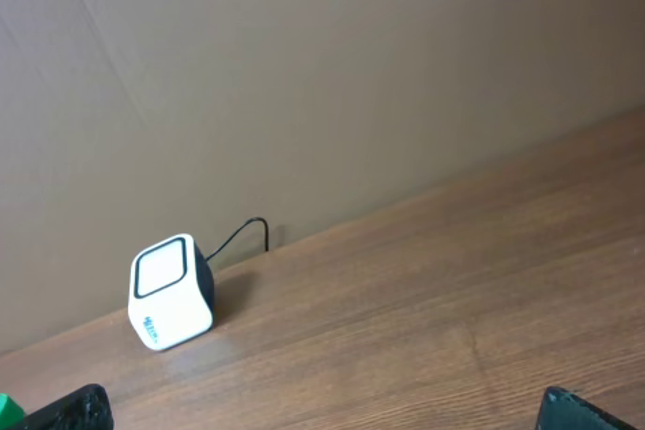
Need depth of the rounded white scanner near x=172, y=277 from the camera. 52 cm
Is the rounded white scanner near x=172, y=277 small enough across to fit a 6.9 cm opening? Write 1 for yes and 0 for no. 0
